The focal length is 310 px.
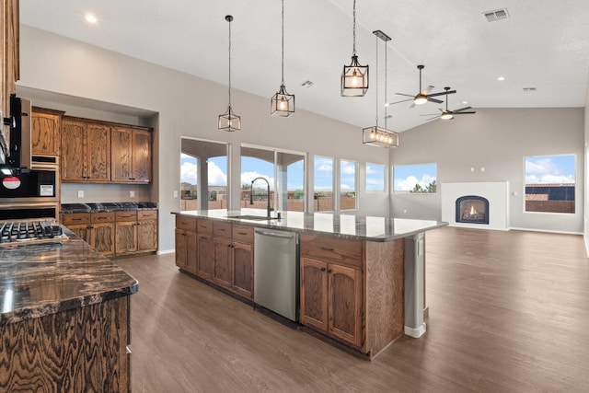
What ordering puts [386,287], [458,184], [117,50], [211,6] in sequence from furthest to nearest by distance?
[458,184]
[117,50]
[211,6]
[386,287]

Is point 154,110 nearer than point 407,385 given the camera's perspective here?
No

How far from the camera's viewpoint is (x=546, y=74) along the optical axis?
6098 millimetres

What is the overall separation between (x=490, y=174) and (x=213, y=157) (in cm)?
847

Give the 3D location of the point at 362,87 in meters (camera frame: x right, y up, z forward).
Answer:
(0.63, 1.01, 2.87)

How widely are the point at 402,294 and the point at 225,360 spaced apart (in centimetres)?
145

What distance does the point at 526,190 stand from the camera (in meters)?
9.23

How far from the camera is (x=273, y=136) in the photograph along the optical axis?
7.71 m

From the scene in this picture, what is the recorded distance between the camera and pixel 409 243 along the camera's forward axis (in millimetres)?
2523

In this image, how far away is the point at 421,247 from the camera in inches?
101

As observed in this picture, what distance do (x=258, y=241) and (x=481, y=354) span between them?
1.96m

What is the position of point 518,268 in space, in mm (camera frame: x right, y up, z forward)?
(3380, -1083, 4676)

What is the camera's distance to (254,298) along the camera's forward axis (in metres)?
3.01

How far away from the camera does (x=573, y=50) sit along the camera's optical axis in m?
4.90

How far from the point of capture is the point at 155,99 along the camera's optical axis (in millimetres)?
5625

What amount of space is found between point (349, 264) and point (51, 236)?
1.87m

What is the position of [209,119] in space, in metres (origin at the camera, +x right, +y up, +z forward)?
(-1.75, 1.59, 6.38)

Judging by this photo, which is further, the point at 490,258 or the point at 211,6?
the point at 490,258

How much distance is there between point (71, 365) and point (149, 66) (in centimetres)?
579

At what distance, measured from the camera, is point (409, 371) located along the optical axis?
2.02 metres

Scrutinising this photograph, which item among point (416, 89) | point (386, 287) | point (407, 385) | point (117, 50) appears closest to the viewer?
point (407, 385)

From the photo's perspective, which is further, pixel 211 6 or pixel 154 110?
pixel 154 110

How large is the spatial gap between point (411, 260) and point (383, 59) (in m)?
4.83
